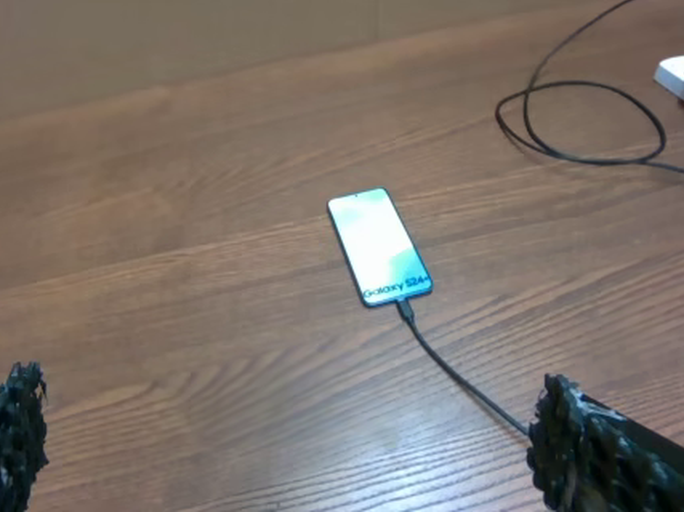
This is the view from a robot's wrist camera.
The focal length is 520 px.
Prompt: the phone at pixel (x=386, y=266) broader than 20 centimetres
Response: Nope

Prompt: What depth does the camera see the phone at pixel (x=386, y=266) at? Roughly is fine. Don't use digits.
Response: Fifty-six centimetres

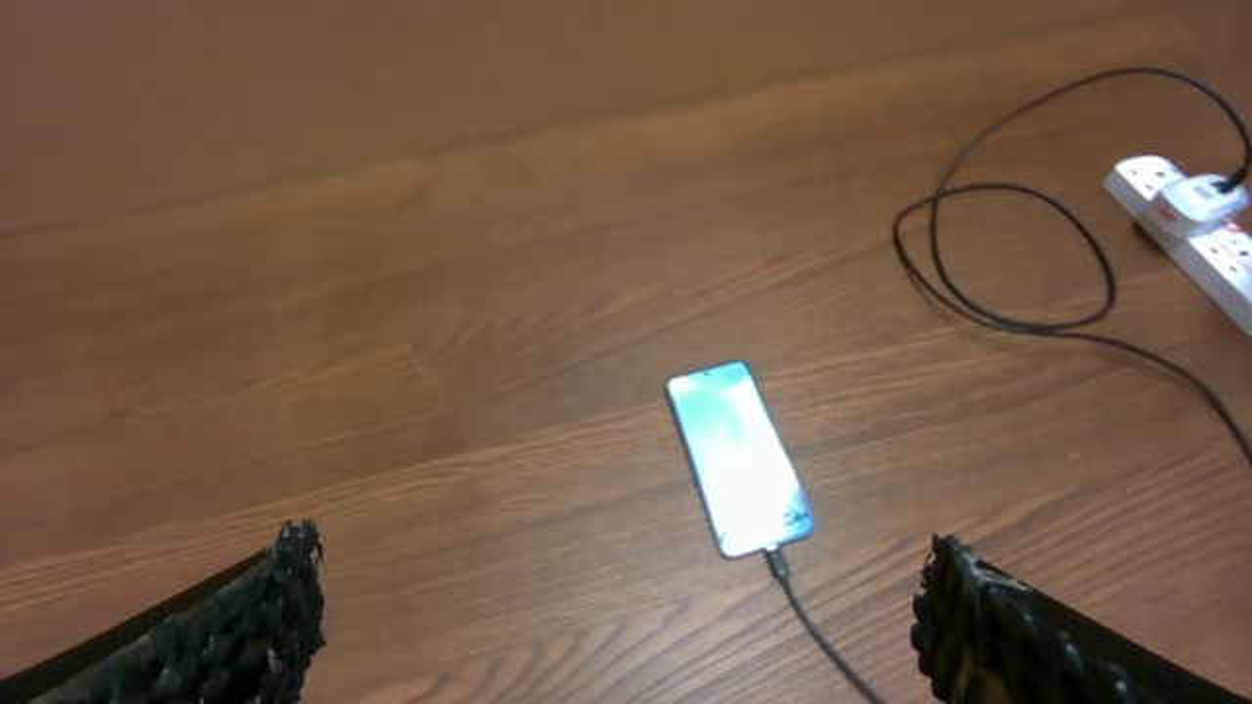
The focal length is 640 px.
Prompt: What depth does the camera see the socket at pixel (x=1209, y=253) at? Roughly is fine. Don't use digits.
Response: Fifty-nine centimetres

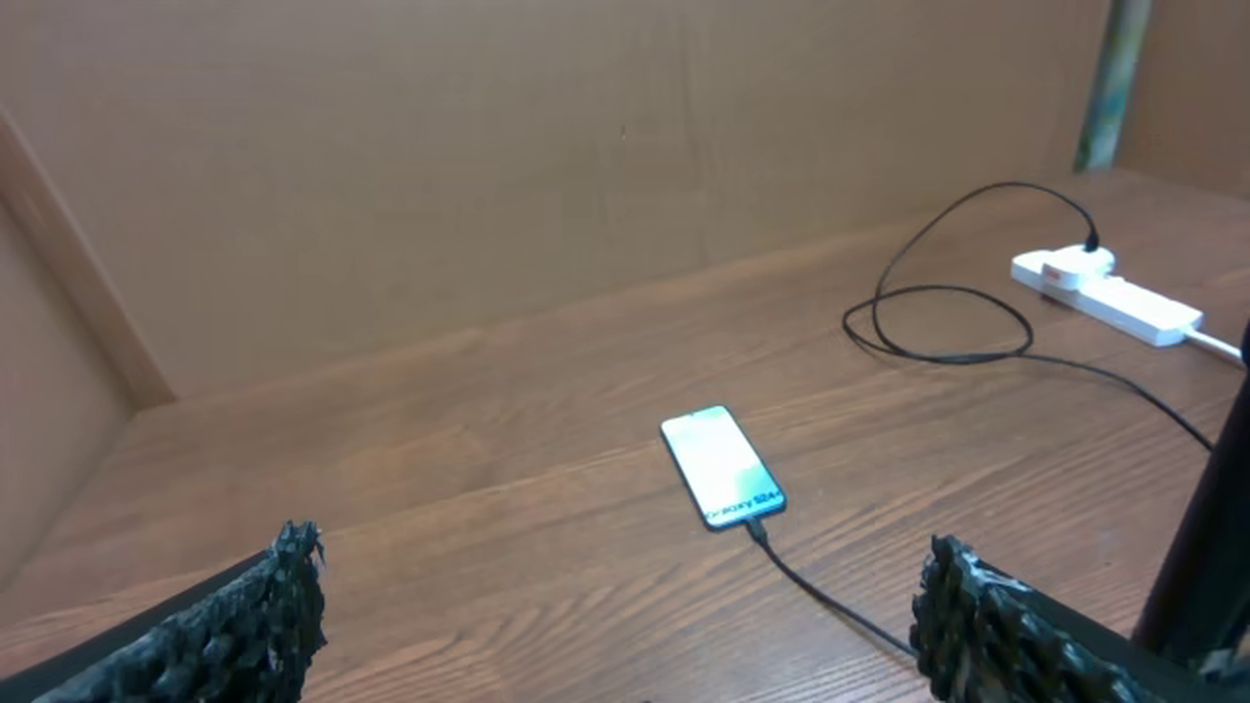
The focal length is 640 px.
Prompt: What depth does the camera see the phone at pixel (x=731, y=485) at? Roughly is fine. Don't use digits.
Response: Fifty-nine centimetres

